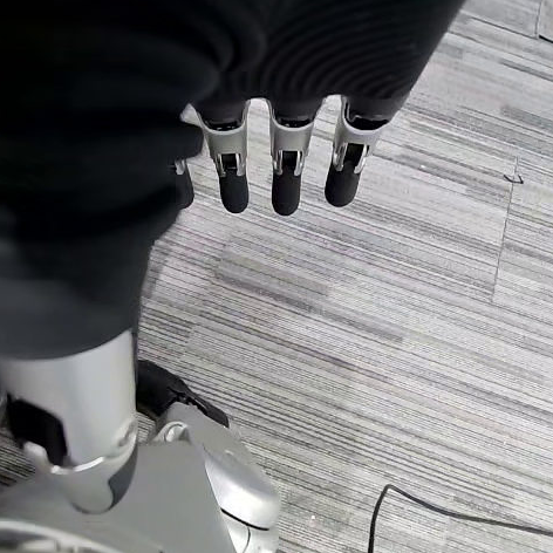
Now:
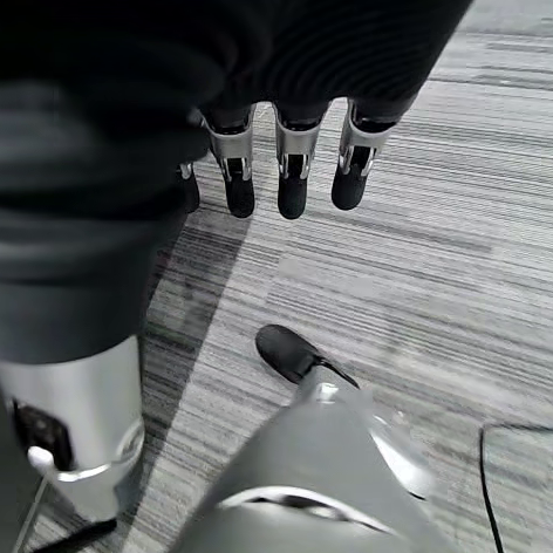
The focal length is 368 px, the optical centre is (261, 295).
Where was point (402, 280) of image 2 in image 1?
[321, 367]
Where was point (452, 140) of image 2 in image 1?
[373, 219]
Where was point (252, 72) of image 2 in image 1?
on the gripper
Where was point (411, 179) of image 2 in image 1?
[334, 256]
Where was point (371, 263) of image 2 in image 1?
[291, 344]
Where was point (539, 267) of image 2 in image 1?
[441, 362]
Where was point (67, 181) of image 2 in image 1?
on the gripper
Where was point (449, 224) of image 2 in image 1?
[367, 309]
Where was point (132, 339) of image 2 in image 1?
on the gripper
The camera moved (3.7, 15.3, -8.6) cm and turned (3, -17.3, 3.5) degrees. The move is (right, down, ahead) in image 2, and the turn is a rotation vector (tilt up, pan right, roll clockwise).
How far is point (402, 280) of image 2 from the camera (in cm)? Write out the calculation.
Same point in image 1: (321, 367)
Lens distortion: small
Without the rotation = (321, 367) rotated by (-3, 17.3, -3.5) degrees = (452, 388)
Parallax in y = 388 - 280 = 108 px
Pixels from centre = 388 - 295 = 93 px
Depth = (focal length × move down - pixels from centre × move ahead) / parallax = (368 × 15.3 - 93 × (-8.6)) / 108 = (5630.4 - (-799.8)) / 108 = 6430.2 / 108 = 59.5 cm
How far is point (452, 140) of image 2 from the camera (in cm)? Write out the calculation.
Same point in image 1: (373, 219)
Lens distortion: small
Without the rotation = (373, 219) rotated by (-3, 17.3, -3.5) degrees = (504, 218)
Parallax in y = 218 - 140 = 78 px
Pixels from centre = 218 - 295 = -77 px
Depth = (focal length × move down - pixels from centre × move ahead) / parallax = (368 × 15.3 - (-77) × (-8.6)) / 78 = (5630.4 - 662.2) / 78 = 4968.2 / 78 = 63.7 cm
